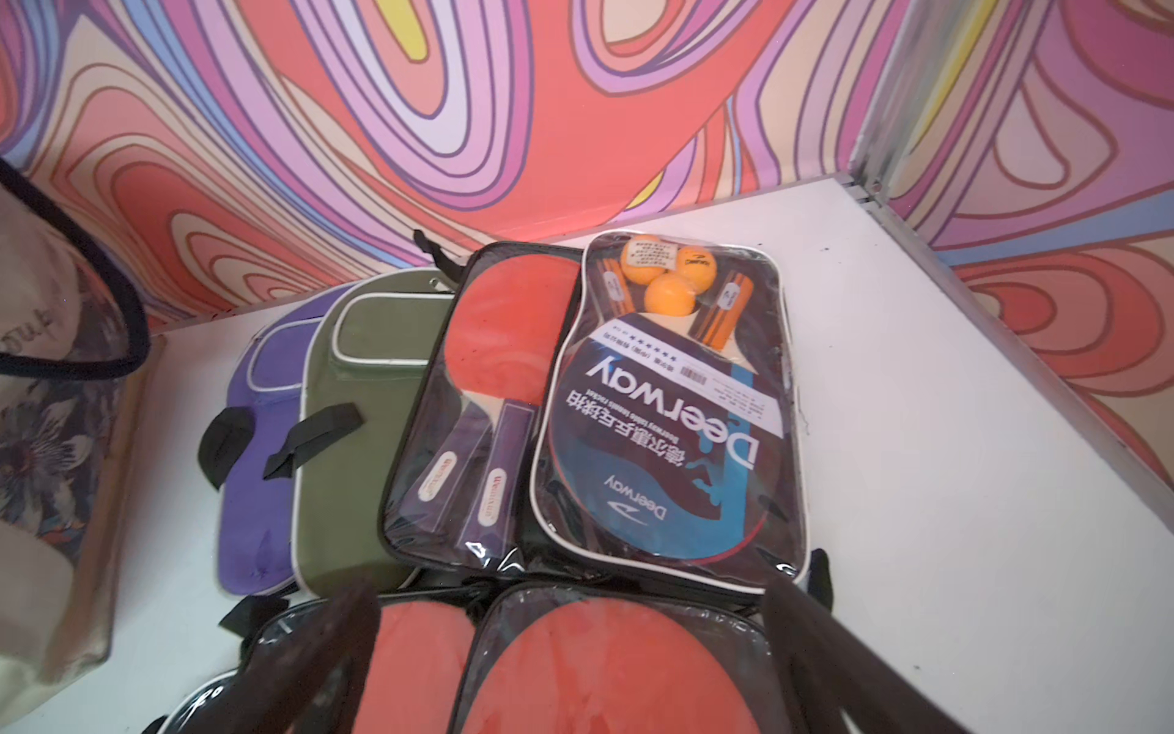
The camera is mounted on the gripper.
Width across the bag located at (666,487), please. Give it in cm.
16.9 cm
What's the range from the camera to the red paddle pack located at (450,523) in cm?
25.6 cm
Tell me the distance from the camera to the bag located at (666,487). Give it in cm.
24.8 cm
